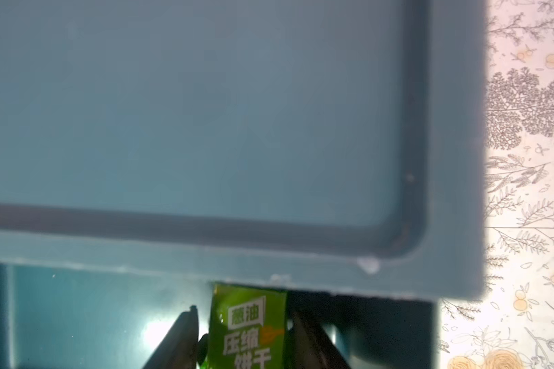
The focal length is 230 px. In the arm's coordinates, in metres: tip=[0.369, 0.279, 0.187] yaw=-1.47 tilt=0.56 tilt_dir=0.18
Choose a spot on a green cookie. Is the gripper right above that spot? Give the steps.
Green cookie: pixel (246, 339)
Going straight down, the gripper lands at: (244, 327)
Offset right in the picture ≈ 0.001 m
Offset up in the picture ≈ 0.001 m
Picture right, in the arm's axes = (cos(yaw), sin(yaw)) = (cos(-1.47), sin(-1.47)) = (0.101, -0.995)
Picture up, in the arm's axes = (-sin(yaw), cos(yaw)) = (0.995, 0.101)
Move = offset right * picture right + offset up * picture up = 0.001 * (0.101, -0.995) + 0.001 * (0.995, 0.101) = (0.001, -0.001) m
Goal = tip + move = (0.369, 0.279) + (0.001, -0.001) = (0.370, 0.278) m
Distance to move = sqrt(0.001^2 + (-0.001)^2) = 0.001 m
Lined up (within 0.02 m)? 0.001 < 0.02, so yes
